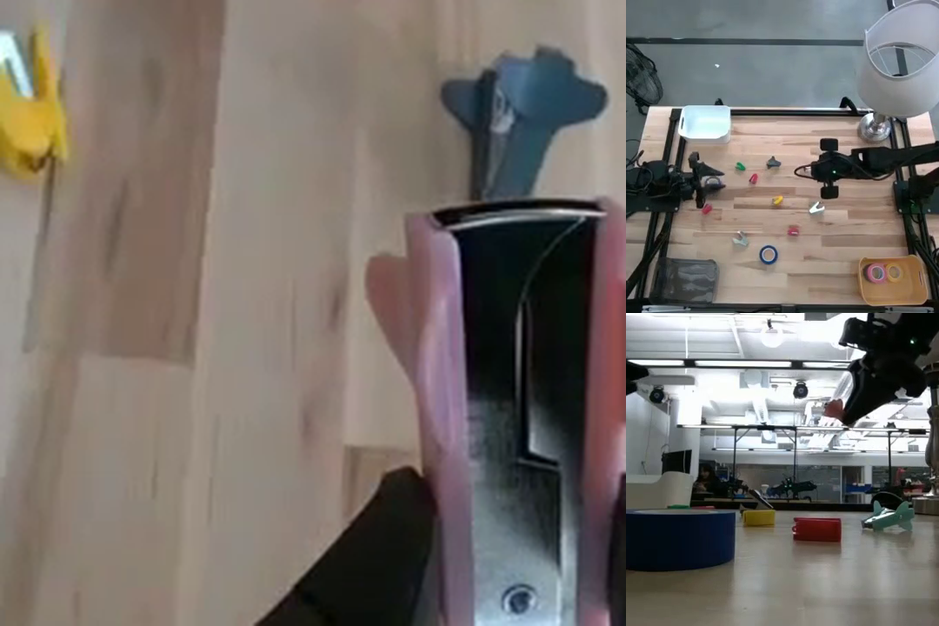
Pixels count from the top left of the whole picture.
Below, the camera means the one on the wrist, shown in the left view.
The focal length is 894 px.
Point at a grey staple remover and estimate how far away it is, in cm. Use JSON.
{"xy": [522, 112], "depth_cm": 26.8}
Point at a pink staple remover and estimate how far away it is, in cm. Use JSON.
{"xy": [513, 384], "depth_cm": 9.6}
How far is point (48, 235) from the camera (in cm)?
23.8
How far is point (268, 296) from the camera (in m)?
0.26
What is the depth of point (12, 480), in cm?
22.0
